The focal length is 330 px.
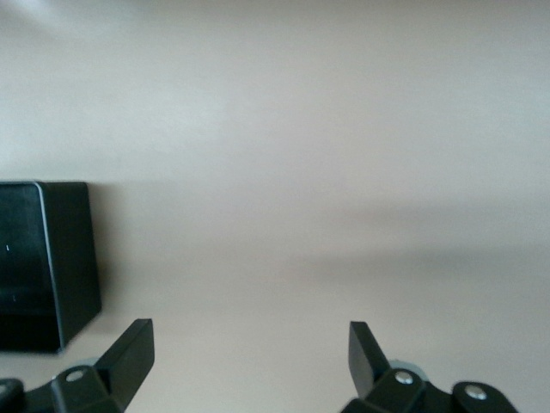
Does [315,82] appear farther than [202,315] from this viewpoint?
No

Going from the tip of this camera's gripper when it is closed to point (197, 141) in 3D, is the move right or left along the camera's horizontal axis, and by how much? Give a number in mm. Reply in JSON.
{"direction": "left", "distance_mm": 106}

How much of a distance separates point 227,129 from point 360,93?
19.2 centimetres

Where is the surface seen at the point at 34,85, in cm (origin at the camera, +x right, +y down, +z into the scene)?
(-36.5, -18.4, 49.5)

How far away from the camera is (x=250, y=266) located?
505mm

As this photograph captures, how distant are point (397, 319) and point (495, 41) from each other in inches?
15.75

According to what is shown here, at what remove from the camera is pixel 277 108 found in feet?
1.526

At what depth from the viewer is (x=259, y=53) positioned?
0.456 m

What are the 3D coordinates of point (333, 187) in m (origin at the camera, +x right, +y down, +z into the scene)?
(0.079, -0.029, 0.474)

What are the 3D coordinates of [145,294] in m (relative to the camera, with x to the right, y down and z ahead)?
(-0.210, 0.139, 0.529)

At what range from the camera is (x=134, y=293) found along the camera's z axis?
0.531 metres

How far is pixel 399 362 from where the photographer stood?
1.637 ft

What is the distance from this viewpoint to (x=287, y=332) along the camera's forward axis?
0.515 metres

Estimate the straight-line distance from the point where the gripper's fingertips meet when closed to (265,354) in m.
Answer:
0.400

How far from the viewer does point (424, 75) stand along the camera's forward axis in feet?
1.441

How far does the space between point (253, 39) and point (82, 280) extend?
16.66 inches

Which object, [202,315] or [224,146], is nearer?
[224,146]

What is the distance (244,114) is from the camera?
47.1 cm

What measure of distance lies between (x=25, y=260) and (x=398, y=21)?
638 millimetres

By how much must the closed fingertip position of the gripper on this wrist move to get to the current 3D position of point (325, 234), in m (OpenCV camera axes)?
(0.081, -0.021, 0.322)

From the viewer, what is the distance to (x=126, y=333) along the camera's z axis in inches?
5.19

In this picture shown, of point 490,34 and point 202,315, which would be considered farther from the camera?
point 202,315

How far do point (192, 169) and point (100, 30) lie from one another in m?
0.238

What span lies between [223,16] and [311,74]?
0.477 ft

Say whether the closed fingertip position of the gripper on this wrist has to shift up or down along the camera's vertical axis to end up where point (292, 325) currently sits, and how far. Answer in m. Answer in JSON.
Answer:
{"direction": "down", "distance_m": 0.122}

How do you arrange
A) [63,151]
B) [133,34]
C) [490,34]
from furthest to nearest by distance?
1. [63,151]
2. [133,34]
3. [490,34]

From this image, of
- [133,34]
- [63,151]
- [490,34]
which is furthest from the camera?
[63,151]
